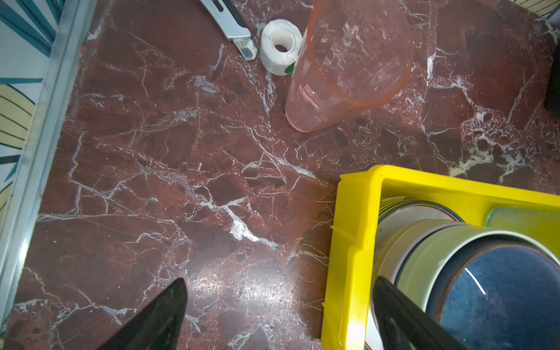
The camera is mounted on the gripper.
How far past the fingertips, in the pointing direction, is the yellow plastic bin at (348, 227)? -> The yellow plastic bin at (348, 227) is 11.2 centimetres ahead.
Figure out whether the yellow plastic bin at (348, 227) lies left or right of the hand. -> I'd say right.
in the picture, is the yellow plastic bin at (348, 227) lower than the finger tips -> No.
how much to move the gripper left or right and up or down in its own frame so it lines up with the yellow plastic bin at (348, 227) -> To line the gripper up with the yellow plastic bin at (348, 227) in its own frame, it should move 8.1 centimetres right and 6.3 centimetres down.
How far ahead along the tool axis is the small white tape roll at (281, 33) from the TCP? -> Approx. 23.5 centimetres.
